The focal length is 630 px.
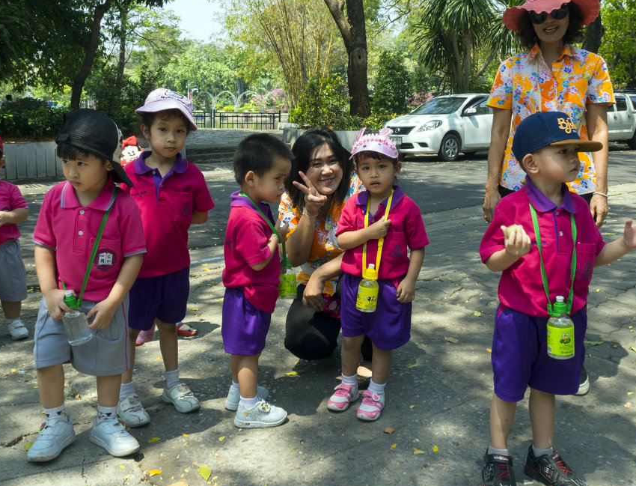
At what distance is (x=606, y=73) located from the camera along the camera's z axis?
3.41 metres

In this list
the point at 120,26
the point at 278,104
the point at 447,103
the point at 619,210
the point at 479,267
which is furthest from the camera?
the point at 278,104

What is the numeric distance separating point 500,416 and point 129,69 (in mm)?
79797

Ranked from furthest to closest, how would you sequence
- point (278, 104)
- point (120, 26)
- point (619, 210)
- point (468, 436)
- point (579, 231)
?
point (278, 104), point (120, 26), point (619, 210), point (468, 436), point (579, 231)

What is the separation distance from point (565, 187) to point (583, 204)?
0.34 feet

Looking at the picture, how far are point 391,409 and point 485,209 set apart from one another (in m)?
1.21

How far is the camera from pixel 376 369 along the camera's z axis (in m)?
3.31

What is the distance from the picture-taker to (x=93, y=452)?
286 centimetres

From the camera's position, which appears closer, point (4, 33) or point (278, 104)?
point (4, 33)

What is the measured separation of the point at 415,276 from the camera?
3.15 m

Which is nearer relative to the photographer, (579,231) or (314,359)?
(579,231)

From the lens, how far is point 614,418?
3.29 metres

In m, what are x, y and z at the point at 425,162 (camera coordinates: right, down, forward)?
(2.72, -2.05, 15.99)

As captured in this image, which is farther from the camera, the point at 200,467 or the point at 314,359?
the point at 314,359

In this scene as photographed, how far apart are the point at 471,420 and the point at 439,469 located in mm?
517

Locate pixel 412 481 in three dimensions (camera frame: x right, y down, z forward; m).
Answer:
(0.40, 1.01, 2.72)

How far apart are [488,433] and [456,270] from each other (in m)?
2.89

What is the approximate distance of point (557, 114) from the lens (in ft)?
8.59

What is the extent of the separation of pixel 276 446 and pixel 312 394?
61 centimetres

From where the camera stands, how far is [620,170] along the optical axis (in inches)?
573

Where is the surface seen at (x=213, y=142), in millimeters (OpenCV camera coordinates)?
(-2974, -2859, 17991)

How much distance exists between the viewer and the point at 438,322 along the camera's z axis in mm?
4682

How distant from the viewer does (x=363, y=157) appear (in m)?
3.18
